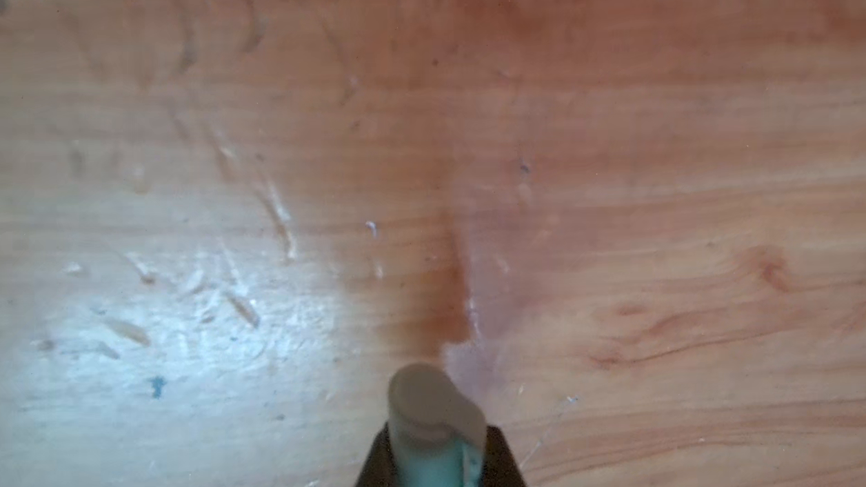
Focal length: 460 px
Distance from the claw tips to the capped pen at (x=429, y=475) is estimated at 0.013 meters.
